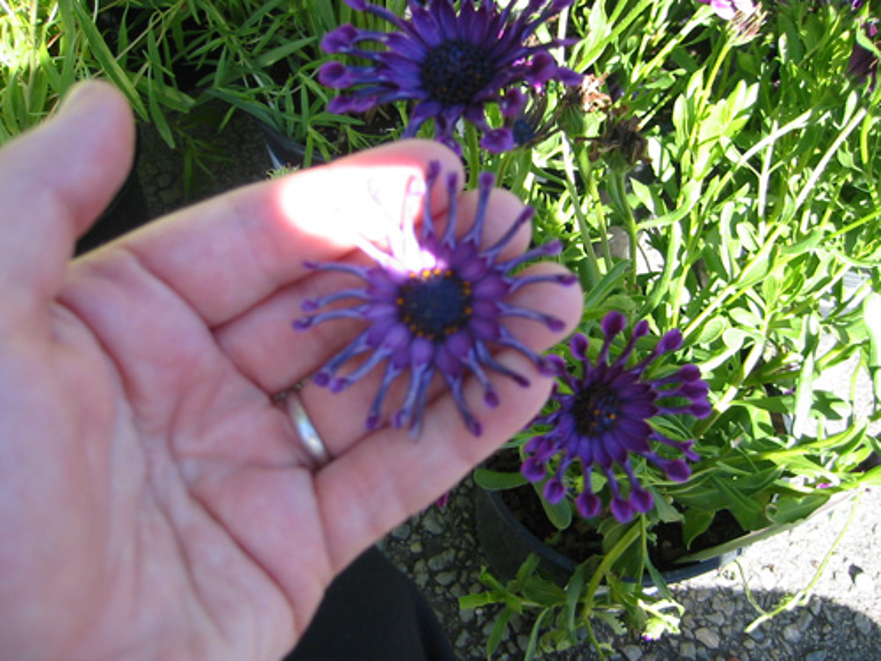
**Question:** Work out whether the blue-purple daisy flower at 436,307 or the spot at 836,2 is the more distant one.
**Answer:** The spot at 836,2

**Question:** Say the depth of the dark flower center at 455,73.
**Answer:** 29.9 cm

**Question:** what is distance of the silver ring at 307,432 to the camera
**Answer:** 30.4 cm

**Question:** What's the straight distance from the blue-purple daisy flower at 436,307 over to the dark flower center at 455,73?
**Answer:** 5.7 cm

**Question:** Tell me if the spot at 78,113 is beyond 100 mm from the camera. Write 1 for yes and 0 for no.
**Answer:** 1

